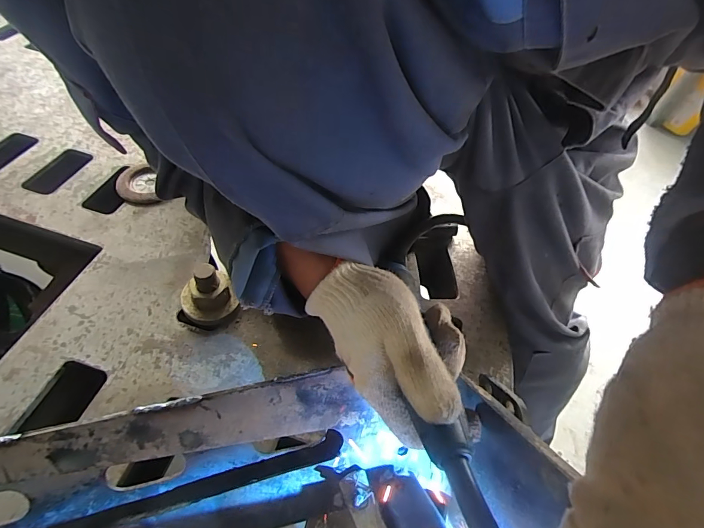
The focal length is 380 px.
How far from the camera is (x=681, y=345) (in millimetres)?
132

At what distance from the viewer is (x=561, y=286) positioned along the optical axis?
1.684 feet

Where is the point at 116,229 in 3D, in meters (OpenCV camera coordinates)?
(-0.356, -0.052, 0.567)

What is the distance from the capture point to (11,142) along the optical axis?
26.01 inches

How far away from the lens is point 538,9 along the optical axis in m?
0.136

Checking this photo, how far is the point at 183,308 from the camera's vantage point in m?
0.491

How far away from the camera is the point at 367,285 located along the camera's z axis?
0.872ft

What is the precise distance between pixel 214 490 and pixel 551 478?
29.4cm

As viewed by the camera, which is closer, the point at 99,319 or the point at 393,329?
the point at 393,329

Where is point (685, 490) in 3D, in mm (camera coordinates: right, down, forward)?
(97, 66, 114)

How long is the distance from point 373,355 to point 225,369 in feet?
0.908

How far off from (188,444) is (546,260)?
43.2 cm

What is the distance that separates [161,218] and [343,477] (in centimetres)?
46.2

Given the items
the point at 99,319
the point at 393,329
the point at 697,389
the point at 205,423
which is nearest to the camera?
the point at 697,389

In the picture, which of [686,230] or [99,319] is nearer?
[686,230]

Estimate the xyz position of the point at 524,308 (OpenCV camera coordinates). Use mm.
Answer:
(225, 59, 509)

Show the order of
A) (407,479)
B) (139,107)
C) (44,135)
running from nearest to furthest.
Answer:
1. (139,107)
2. (407,479)
3. (44,135)

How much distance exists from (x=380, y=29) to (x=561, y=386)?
0.608 metres

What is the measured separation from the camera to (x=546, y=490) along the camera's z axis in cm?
20.7

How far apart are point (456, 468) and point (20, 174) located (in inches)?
30.27

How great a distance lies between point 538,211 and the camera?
0.409 meters

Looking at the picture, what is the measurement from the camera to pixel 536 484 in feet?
0.712

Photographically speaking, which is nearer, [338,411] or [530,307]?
[338,411]
